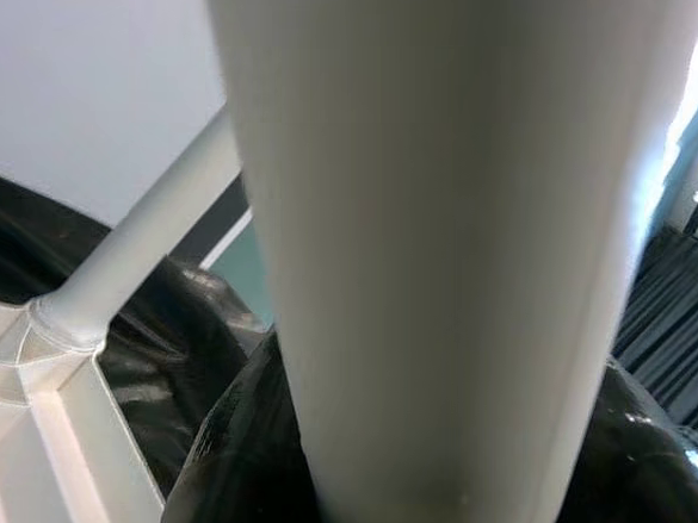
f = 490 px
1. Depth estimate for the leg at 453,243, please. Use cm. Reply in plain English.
The range from the camera to the leg at 453,243 is 4.8 centimeters.
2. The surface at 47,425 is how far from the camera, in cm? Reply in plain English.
The surface at 47,425 sits 29.5 centimeters from the camera.
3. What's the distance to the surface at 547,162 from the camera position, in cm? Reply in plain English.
The surface at 547,162 is at a depth of 4.5 centimeters.
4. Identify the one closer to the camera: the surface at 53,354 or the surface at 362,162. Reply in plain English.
Of the surface at 53,354 and the surface at 362,162, the camera is closer to the surface at 362,162.
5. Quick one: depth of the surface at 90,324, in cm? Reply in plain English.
The surface at 90,324 sits 33.7 centimeters from the camera.
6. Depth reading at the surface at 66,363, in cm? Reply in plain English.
Seen from the camera, the surface at 66,363 lies at a depth of 32.7 centimeters.
